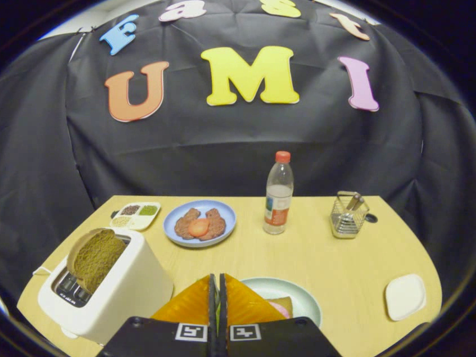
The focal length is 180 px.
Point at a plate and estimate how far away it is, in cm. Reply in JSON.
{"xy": [202, 205], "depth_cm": 60.1}
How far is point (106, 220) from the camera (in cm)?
56.8
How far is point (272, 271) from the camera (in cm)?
34.8
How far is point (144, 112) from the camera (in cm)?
63.7
